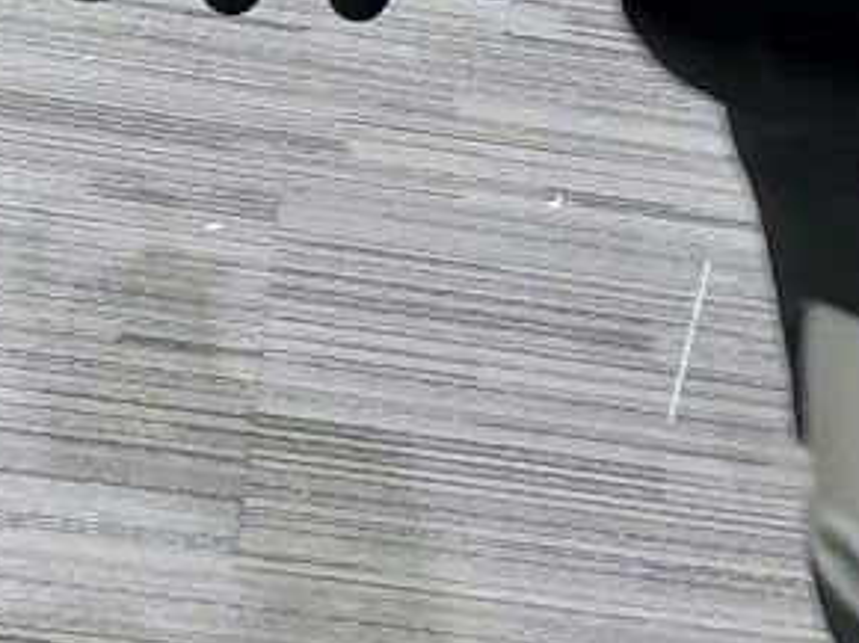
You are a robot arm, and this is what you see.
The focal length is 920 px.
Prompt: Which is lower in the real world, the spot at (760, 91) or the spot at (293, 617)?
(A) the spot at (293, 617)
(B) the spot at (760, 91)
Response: A

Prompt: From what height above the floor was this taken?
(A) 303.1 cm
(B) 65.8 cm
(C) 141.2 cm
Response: B

